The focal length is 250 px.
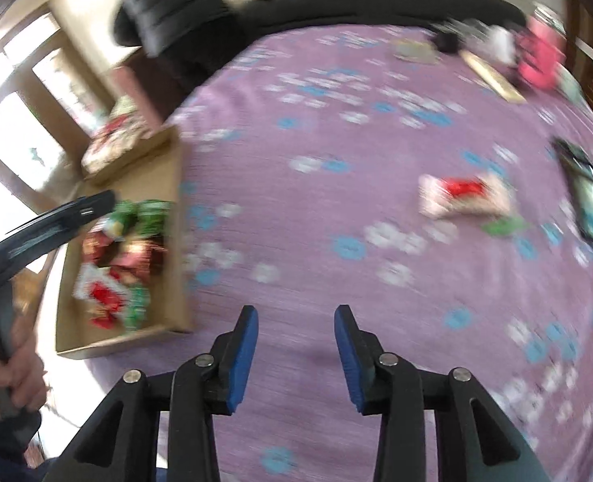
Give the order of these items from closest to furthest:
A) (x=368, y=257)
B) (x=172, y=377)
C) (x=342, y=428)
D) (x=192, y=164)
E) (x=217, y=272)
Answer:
1. (x=172, y=377)
2. (x=342, y=428)
3. (x=368, y=257)
4. (x=217, y=272)
5. (x=192, y=164)

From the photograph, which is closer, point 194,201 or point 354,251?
point 354,251

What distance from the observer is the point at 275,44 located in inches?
18.96

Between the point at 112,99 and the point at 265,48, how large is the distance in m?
3.148

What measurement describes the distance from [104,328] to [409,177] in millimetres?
336

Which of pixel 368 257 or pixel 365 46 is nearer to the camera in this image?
pixel 368 257

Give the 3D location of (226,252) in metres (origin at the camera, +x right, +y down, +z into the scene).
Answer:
(-0.064, 0.011, 0.220)

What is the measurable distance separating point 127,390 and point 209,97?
0.477 meters

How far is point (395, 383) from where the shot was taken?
62 mm

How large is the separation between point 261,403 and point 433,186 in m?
0.221

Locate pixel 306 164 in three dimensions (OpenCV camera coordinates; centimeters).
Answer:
(1.0, -7.8, 24.7)

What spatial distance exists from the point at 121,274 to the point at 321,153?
0.786 feet

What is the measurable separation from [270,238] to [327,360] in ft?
0.365

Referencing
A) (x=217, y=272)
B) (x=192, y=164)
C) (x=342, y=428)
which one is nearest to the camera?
(x=342, y=428)

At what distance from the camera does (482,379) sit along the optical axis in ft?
0.379

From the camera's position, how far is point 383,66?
12.39 inches

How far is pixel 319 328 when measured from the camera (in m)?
0.167

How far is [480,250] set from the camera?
0.523 ft

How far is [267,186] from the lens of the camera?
0.246 meters

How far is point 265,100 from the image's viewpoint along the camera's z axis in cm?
33.5

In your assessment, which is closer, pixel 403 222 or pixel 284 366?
pixel 284 366

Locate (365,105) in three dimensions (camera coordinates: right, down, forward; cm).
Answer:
(8.6, -17.0, 27.1)

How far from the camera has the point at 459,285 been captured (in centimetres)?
15.4
